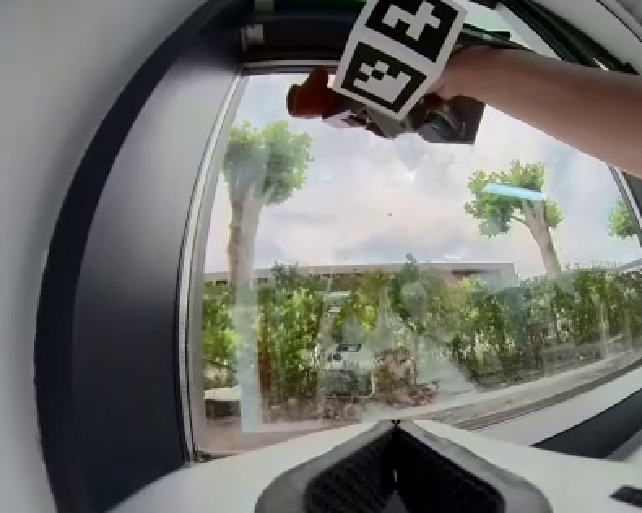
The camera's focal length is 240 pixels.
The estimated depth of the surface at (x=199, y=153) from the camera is two hundred ninety-one millimetres.
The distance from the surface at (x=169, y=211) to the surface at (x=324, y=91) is two hundred seven millimetres.
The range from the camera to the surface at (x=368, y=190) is three hundred forty-six millimetres.
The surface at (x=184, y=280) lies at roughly two hundred fifty-four millimetres from the camera.
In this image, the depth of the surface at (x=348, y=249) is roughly three hundred nineteen millimetres.
